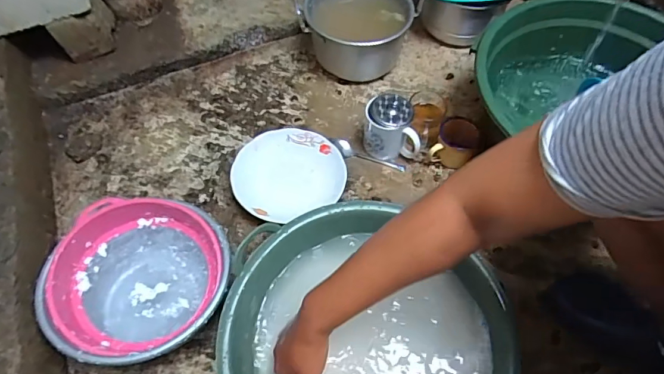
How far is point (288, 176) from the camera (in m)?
0.75
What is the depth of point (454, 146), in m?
0.77
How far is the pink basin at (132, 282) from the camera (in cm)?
62.2
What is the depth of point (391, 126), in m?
0.76
